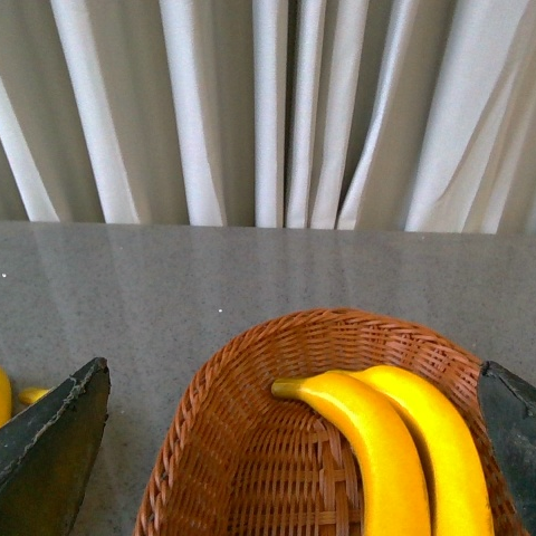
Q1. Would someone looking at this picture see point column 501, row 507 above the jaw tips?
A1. No.

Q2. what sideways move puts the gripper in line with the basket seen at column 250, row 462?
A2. 0.5 in to the left.

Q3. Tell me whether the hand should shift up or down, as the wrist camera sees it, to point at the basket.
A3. Down.

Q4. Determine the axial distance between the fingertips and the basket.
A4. 5.4 in.

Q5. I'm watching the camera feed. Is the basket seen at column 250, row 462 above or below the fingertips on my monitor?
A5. Below.

